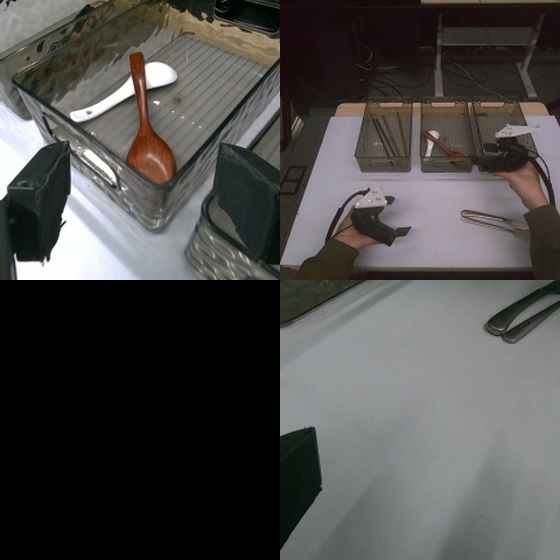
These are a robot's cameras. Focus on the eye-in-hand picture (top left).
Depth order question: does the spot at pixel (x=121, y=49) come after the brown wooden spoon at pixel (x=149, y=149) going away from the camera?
yes
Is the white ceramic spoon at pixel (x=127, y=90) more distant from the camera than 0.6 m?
no
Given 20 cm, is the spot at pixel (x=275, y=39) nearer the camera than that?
no
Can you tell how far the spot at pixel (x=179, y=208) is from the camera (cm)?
approx. 19.3 cm
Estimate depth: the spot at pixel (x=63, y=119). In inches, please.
approx. 6.5 in
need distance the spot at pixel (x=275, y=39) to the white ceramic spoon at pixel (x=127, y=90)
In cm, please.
approx. 17.7 cm
